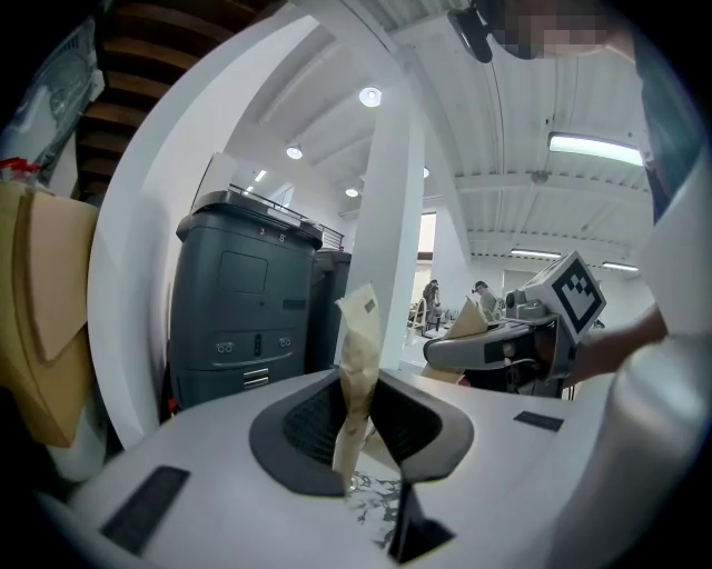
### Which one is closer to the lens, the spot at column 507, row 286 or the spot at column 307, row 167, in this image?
the spot at column 507, row 286

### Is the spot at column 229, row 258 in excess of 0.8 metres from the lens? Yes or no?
no

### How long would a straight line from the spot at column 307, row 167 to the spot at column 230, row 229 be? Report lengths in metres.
6.35 metres

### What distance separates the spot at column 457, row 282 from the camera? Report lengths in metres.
4.71 metres

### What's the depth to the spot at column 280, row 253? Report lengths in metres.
0.59 metres

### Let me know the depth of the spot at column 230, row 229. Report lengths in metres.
0.44 metres

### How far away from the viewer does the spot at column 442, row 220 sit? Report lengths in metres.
5.11 metres

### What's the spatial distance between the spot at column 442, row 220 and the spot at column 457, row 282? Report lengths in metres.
2.17 metres

